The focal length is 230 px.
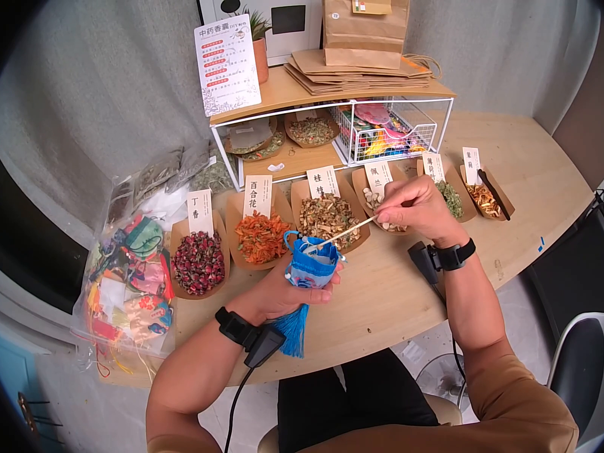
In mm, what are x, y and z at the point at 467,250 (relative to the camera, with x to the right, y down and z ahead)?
(237, 35, 271)

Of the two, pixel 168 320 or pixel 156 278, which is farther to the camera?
pixel 156 278

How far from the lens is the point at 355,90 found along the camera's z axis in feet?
1.14

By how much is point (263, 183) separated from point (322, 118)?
0.26 meters

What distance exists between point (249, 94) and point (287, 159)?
186mm

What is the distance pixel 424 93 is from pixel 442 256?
13.20 inches

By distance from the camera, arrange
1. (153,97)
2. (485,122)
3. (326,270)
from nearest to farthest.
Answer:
(326,270)
(153,97)
(485,122)

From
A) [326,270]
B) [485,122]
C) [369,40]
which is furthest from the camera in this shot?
[485,122]

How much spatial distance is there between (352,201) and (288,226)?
0.13 m

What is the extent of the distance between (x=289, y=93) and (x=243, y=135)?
0.16 metres

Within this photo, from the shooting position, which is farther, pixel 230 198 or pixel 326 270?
pixel 230 198

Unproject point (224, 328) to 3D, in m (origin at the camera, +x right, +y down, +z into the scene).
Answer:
(-0.107, 0.138, 0.282)

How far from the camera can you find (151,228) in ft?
1.40

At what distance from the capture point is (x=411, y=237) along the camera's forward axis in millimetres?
404

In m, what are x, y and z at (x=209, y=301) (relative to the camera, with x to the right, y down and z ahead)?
(-0.165, 0.131, 0.370)

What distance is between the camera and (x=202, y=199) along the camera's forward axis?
1.406 ft

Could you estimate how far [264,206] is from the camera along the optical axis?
44.9cm

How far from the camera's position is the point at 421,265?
0.32m

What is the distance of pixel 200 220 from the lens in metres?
0.43

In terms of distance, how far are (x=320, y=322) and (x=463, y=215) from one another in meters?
0.36

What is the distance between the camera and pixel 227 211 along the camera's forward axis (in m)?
0.43

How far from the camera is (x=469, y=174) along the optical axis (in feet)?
1.49

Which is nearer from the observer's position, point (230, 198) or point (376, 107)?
point (230, 198)
